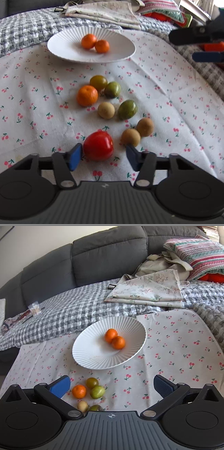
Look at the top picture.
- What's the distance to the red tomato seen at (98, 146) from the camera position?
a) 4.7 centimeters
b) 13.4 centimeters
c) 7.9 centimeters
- b
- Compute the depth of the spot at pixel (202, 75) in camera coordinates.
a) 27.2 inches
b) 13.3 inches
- b
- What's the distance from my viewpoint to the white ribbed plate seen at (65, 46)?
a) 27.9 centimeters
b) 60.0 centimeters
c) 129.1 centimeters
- a
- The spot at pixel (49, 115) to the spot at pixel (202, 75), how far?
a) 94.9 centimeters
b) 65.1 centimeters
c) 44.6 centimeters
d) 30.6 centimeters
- c
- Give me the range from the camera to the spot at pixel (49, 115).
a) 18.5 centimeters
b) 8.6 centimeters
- a
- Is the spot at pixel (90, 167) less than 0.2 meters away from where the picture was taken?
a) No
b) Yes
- b
